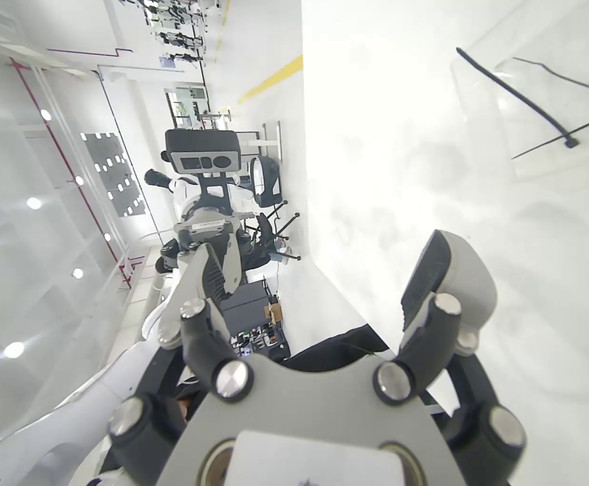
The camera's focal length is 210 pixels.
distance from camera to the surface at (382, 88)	9.0 in
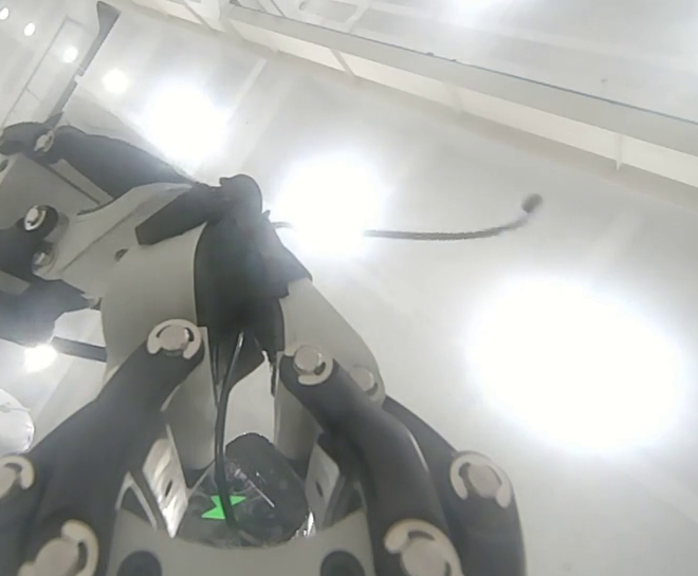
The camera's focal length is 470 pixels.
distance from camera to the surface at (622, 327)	179.3 in
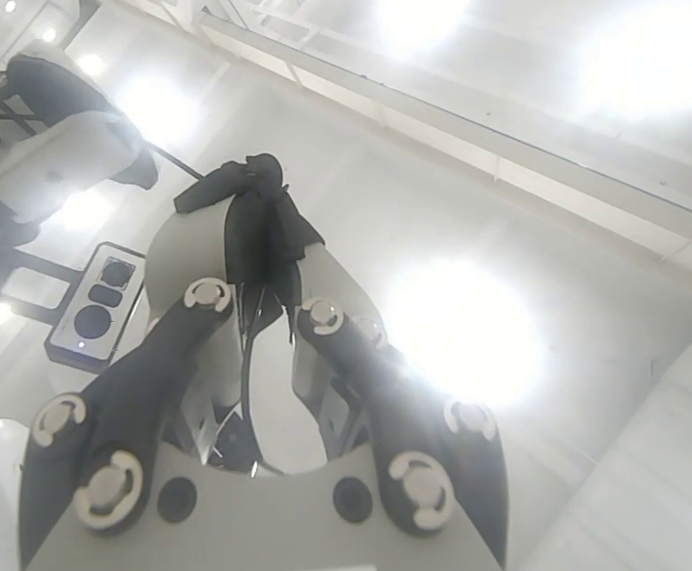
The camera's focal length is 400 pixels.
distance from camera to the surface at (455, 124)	167.8 in
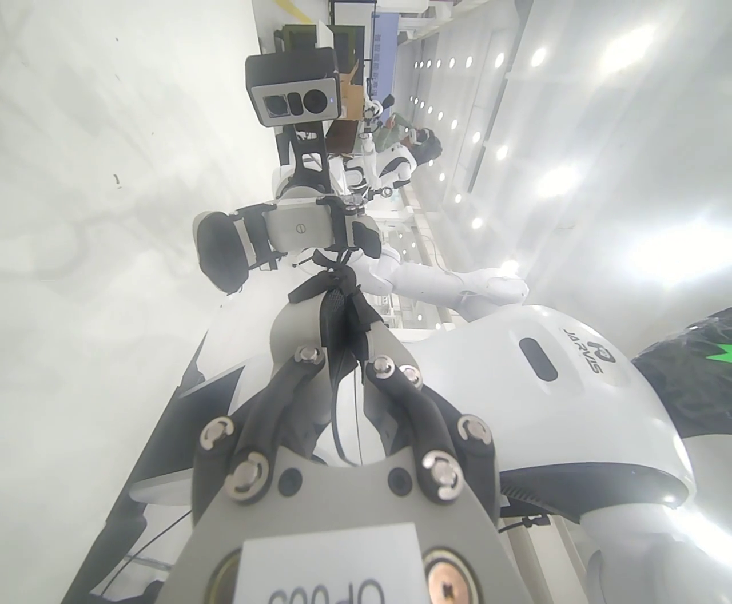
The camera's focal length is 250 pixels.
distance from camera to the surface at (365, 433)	14.3 in
